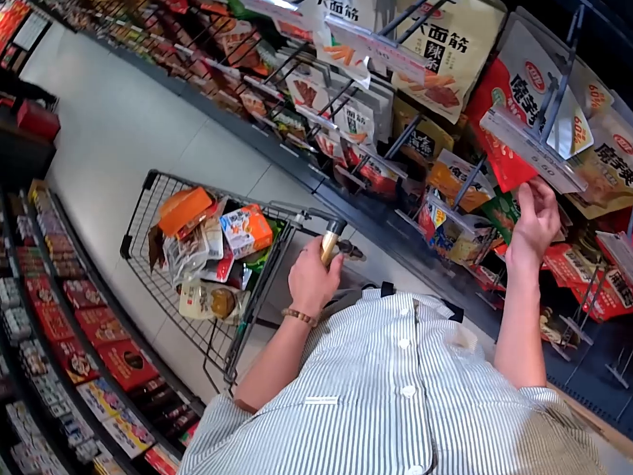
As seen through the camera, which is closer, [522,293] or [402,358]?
[402,358]

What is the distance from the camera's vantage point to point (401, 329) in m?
0.374

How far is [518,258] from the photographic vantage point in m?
0.352

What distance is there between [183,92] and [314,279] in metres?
1.854

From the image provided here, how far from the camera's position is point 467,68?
0.343 meters

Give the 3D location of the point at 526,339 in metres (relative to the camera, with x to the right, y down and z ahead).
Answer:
(0.301, 0.146, 0.335)

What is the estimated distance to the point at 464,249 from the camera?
2.973ft

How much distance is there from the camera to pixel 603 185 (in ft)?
0.987

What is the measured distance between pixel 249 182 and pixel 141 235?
74.3cm

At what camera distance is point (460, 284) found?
1.247 meters

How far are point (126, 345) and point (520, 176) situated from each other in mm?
2041

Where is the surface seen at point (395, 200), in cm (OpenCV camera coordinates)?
(34.5, -16.4, 128.3)

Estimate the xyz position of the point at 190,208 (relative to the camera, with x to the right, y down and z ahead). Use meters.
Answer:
(-0.403, -0.095, 0.900)

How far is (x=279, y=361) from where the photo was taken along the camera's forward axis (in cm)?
46.4

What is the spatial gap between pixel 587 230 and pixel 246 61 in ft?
3.652

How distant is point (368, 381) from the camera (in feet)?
0.871

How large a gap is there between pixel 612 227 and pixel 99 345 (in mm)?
2234

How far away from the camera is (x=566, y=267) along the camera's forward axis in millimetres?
561

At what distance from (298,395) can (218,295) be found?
2.246ft
